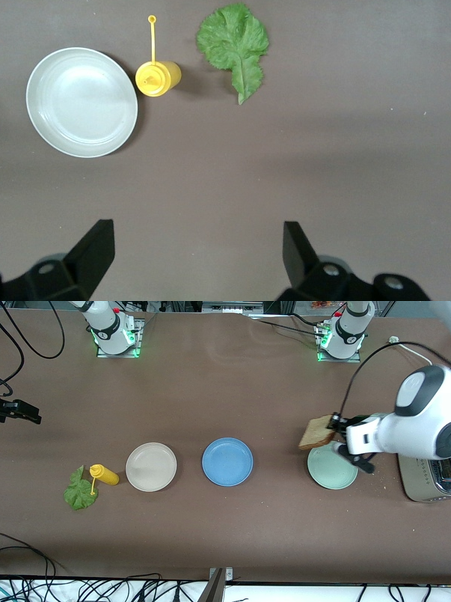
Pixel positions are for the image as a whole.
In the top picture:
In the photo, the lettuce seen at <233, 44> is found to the right of the gripper.
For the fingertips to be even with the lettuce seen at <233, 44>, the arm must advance 36.0 centimetres.
